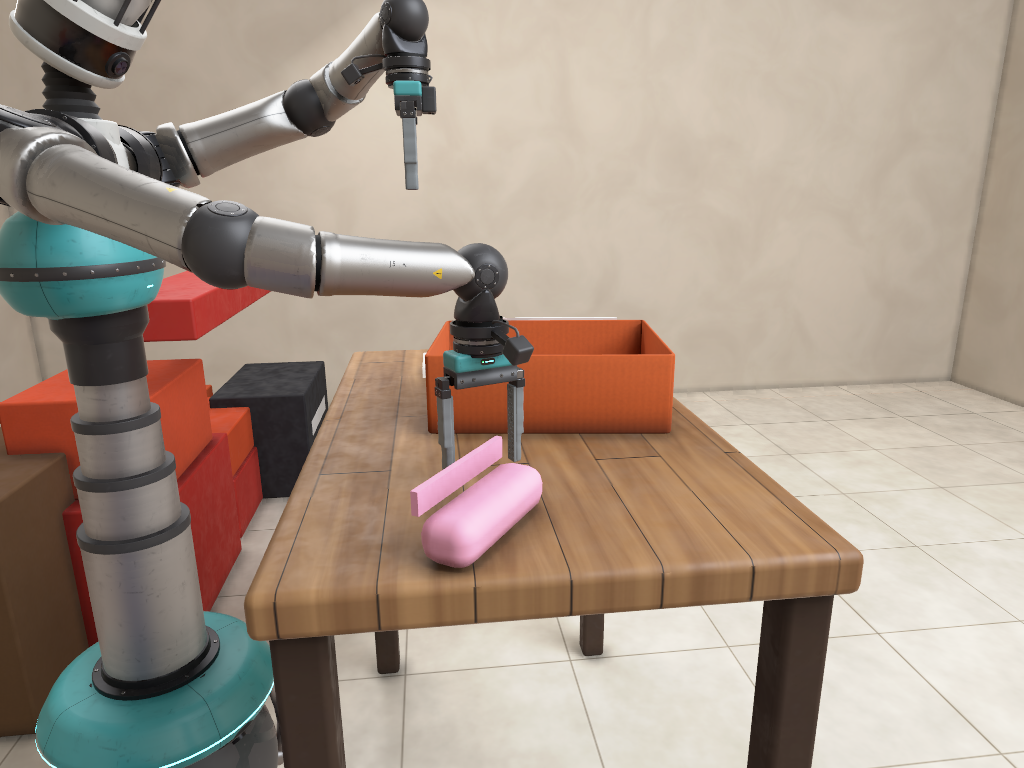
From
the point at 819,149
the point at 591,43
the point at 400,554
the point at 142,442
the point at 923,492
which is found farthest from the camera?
the point at 819,149

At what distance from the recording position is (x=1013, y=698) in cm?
162.2

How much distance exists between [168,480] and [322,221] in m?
2.732

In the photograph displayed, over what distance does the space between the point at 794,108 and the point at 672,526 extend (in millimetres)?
3651

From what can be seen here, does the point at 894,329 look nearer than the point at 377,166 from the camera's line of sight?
No

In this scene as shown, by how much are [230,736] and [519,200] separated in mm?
3036

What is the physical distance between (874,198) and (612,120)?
5.184 ft

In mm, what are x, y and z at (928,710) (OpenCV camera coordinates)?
(955, 749, 1588)

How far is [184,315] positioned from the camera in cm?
162.1

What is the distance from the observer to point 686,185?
12.324 feet

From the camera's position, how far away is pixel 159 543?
3.458ft

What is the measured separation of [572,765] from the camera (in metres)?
1.445

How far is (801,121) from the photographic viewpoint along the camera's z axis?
3739mm

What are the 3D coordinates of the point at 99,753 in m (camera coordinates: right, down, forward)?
(-0.604, 0.541, 1.014)

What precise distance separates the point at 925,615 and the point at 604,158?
102.86 inches

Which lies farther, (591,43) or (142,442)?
(591,43)

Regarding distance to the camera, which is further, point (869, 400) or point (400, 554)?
point (869, 400)

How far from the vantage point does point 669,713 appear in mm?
1586

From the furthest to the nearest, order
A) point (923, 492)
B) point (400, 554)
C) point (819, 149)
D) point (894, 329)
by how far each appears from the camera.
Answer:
1. point (894, 329)
2. point (819, 149)
3. point (923, 492)
4. point (400, 554)

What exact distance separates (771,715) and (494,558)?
368 mm

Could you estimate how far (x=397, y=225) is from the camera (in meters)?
3.630

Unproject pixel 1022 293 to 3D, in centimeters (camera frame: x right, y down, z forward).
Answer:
(274.8, -48.7, 372.6)

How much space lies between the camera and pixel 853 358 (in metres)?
4.153
